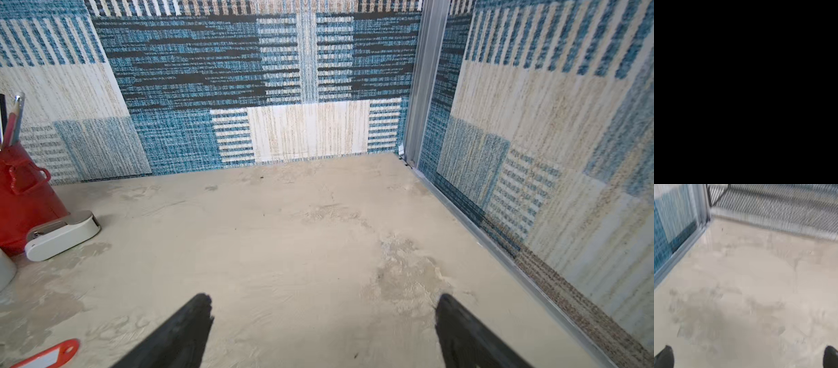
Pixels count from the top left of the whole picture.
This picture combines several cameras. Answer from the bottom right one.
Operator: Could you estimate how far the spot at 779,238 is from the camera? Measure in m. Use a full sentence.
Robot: In camera coordinates, the spot at 779,238 has a depth of 0.411 m.
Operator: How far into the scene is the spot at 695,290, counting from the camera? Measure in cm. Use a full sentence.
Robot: The camera is separated from the spot at 695,290 by 29.3 cm.
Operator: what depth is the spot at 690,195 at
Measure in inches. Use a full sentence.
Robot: Along the camera's viewing axis, the spot at 690,195 is 16.8 in out.
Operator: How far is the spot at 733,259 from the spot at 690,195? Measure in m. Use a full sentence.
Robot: The straight-line distance between the spot at 733,259 and the spot at 690,195 is 0.233 m.
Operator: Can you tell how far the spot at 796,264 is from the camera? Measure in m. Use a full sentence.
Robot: The estimated depth of the spot at 796,264 from the camera is 0.351 m.
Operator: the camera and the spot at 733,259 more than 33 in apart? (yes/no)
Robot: no
